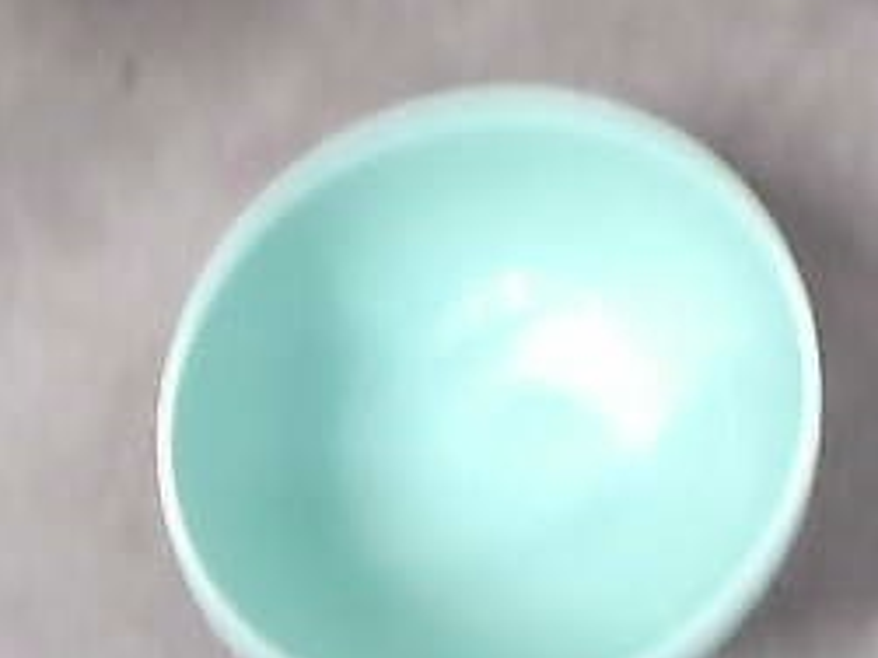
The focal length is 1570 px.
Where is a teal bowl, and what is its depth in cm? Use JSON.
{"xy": [487, 411], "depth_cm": 33.5}
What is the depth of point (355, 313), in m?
0.333
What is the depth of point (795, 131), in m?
0.330
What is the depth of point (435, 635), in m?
0.310
